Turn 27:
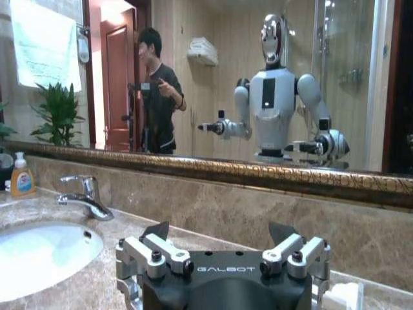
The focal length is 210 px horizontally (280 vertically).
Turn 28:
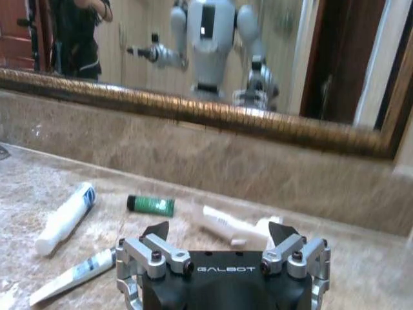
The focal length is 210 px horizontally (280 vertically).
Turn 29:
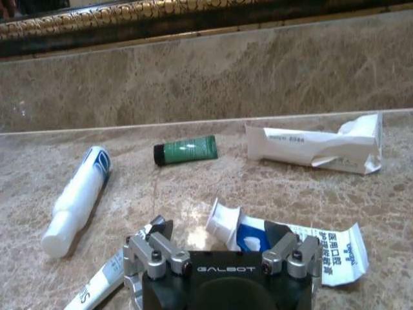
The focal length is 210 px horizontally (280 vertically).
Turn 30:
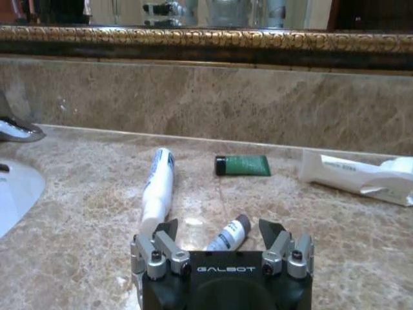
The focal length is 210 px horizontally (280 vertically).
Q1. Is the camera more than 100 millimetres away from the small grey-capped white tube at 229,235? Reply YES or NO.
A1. YES.

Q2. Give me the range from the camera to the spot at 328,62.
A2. Roughly 409 millimetres.

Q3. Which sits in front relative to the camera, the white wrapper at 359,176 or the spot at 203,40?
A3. The white wrapper at 359,176.

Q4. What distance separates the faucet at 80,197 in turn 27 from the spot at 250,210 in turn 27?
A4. Roughly 587 millimetres.

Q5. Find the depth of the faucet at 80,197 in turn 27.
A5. Roughly 739 millimetres.

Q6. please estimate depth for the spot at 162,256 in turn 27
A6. Roughly 133 millimetres.

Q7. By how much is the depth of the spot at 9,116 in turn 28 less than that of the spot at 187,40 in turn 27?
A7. 2110 millimetres.

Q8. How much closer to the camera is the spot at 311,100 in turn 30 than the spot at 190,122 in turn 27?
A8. 2534 millimetres.

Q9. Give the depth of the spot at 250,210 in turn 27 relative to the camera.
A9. Roughly 572 millimetres.

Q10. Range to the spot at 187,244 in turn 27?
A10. Roughly 606 millimetres.

